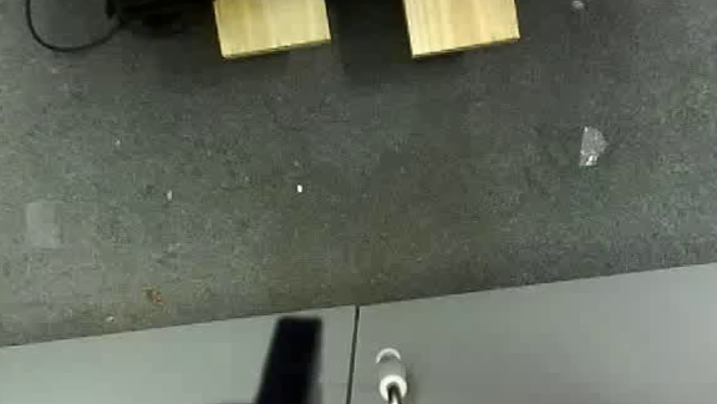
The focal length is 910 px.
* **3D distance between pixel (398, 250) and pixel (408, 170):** 9.8 centimeters.
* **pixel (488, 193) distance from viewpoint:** 111.6 centimeters.
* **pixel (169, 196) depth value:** 113.1 centimeters.
